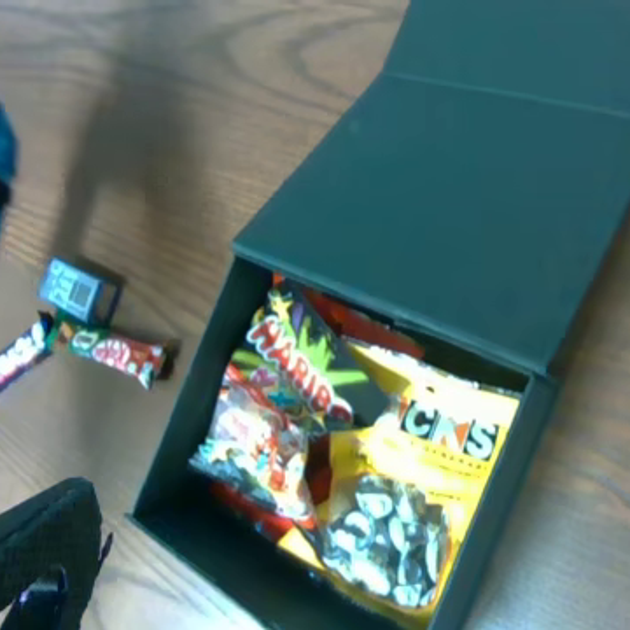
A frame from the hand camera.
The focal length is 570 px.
<question>What's the fingertip-to-target distance if the target is the container seen at (490, 209)? Give it in cm. Digits only.</question>
<answer>25.4</answer>
